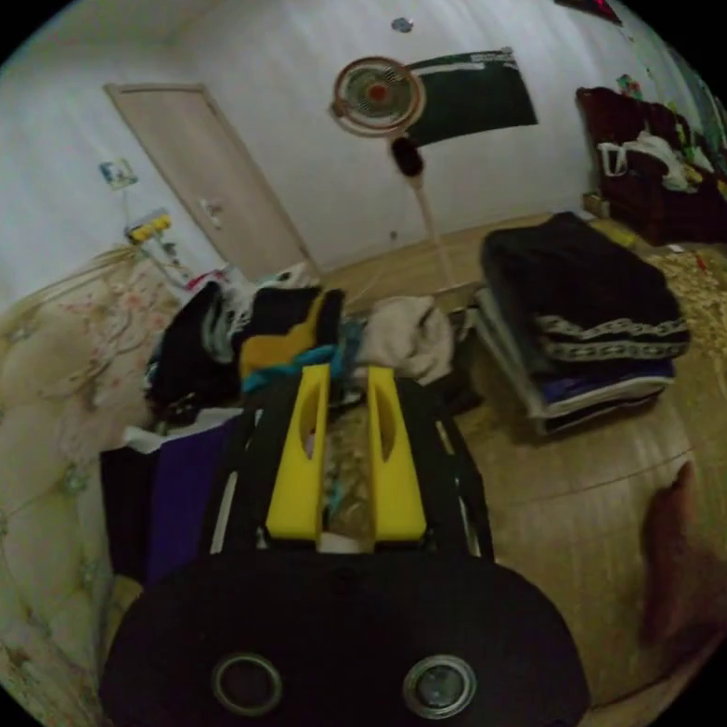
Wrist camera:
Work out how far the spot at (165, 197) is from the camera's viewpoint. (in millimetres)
1750 millimetres.
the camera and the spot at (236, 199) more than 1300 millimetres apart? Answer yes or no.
Yes.
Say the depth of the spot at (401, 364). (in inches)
34.7 inches.
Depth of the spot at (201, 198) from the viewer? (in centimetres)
212.2 centimetres.
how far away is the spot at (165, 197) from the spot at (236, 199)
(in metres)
0.954 metres.
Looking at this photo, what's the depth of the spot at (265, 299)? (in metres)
1.013 metres.
